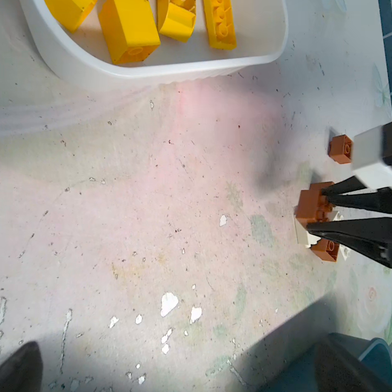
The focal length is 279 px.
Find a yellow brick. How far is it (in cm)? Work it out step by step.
Position in the image: (134, 4)
Opposite edges: (103, 32), (154, 18)
Size in pixels = sqrt((154 - 103)^2 + (32 - 18)^2) = 53 px
Actual size: about 4.4 cm
Depth = focal length * actual size / size in pixels = 279 * 4.4 / 53 = 23.2 cm
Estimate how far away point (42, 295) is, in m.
0.204
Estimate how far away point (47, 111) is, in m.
0.213
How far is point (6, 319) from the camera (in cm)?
19.1
